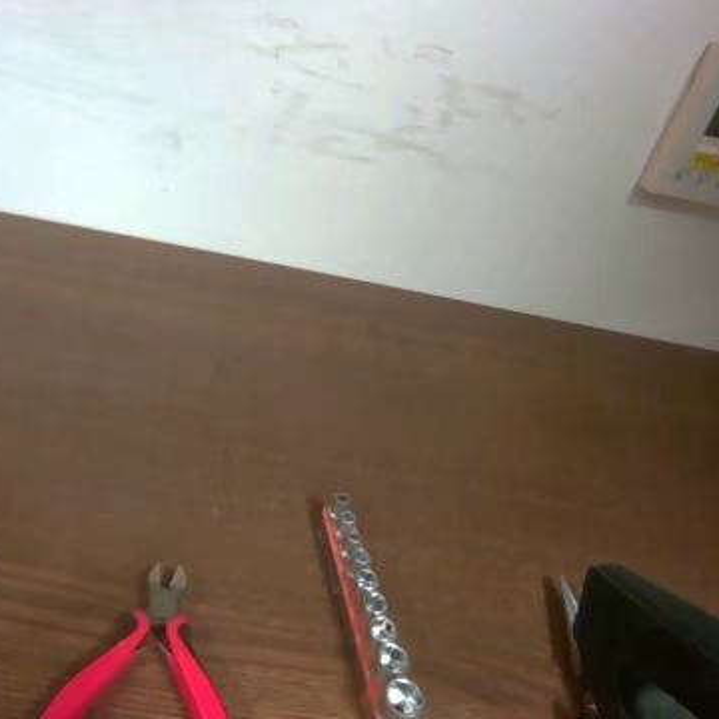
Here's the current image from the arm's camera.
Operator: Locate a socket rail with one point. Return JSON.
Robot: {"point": [364, 612]}
